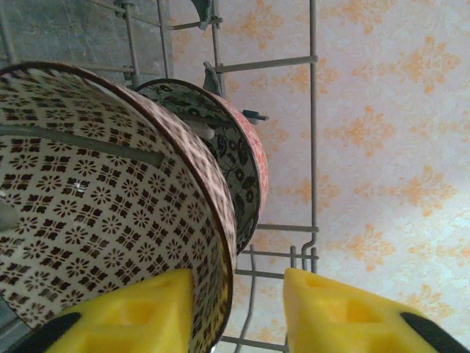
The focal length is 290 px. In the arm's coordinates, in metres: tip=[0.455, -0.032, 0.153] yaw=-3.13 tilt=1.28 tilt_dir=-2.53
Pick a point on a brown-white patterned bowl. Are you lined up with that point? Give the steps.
Brown-white patterned bowl: at (96, 207)
Going straight down, the gripper lands at: (213, 279)
Gap right in the picture ≈ 0.023 m (measured in the arm's xy plane; from this camera angle, the point appears left of the landing spot)
Gap up in the picture ≈ 0.024 m
Picture right, in the arm's axes = (cos(yaw), sin(yaw)) = (cos(-3.13), sin(-3.13)) = (-1.000, -0.012)
Picture up, in the arm's axes = (-sin(yaw), cos(yaw)) = (0.012, -1.000)
Move = gap right × picture right + gap up × picture up = 0.023 × (-1.000, -0.012) + 0.024 × (0.012, -1.000) = (-0.023, -0.024) m
Target = tip + move = (0.455, -0.032) + (-0.023, -0.024) = (0.432, -0.056) m
Length of the move = √((-0.023)² + (-0.024)²) = 0.033 m
Lined up (within 0.02 m)? 0.033 ≥ 0.02, so no
